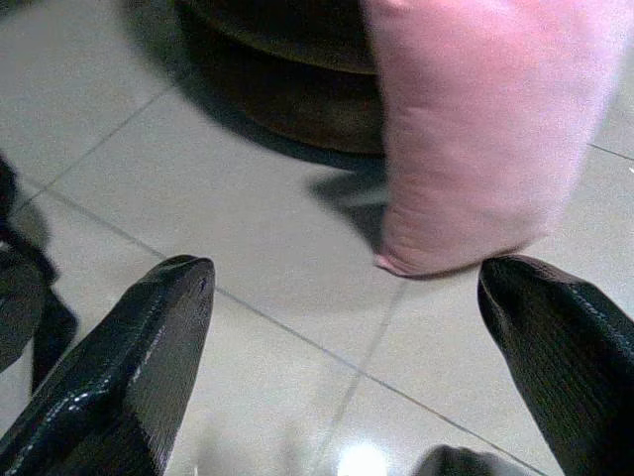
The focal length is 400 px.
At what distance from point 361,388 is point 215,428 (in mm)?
178

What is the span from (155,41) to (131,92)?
6.18 inches

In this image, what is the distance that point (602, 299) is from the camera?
0.07 metres

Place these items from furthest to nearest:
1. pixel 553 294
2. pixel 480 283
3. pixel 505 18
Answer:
pixel 505 18 > pixel 480 283 > pixel 553 294

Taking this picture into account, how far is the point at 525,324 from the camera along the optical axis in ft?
0.27

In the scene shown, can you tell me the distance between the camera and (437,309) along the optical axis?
547 mm

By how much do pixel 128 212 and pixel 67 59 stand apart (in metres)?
0.44

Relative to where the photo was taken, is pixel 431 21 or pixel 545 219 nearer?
pixel 431 21

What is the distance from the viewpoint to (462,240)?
1.625 feet

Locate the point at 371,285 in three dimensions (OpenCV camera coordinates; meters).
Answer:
(0.081, 0.073, 0.563)

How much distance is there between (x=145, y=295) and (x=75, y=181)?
690 millimetres

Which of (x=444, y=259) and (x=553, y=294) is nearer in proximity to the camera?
(x=553, y=294)

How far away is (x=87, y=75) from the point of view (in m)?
0.80

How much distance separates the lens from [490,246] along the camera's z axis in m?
0.52

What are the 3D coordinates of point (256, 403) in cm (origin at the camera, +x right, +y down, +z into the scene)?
(-7.0, 20.4, 48.2)

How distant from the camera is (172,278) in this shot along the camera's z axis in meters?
0.08

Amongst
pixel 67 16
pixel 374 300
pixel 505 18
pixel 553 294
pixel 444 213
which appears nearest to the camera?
pixel 553 294

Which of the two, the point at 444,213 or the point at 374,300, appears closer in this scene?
the point at 444,213

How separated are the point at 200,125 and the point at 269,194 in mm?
222

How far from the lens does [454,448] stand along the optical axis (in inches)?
18.23

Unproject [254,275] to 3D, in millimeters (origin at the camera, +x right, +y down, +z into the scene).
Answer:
(-85, 59, 567)

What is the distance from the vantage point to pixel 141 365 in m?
0.06

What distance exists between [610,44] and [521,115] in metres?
0.10
